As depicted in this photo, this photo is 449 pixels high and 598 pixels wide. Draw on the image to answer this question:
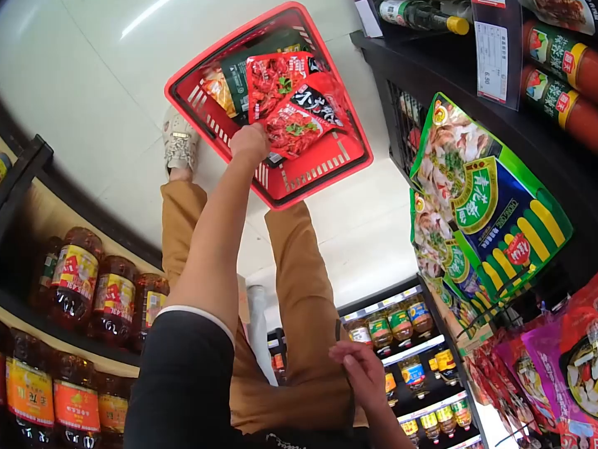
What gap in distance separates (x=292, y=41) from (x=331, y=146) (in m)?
0.301

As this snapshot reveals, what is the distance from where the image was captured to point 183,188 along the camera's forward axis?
589 mm

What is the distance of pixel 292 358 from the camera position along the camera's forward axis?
1.803ft

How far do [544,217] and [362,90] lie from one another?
0.648m

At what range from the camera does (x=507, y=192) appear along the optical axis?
21.5 cm

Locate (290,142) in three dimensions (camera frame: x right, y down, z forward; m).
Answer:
(-0.024, -0.205, 0.617)

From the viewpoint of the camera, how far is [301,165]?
67.2 centimetres

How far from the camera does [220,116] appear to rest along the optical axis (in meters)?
0.514

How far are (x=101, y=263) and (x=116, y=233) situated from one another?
0.122 m

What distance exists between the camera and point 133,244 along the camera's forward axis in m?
0.790

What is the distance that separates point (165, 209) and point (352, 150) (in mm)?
496

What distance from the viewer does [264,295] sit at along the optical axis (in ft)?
4.273

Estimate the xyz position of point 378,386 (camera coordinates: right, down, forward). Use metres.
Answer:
(0.121, 0.260, 0.335)

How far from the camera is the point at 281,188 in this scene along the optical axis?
0.681 metres

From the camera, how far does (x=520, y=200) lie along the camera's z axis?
20.0cm

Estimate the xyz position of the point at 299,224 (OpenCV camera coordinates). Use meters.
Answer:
(0.001, 0.001, 0.751)

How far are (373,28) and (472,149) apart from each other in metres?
0.370
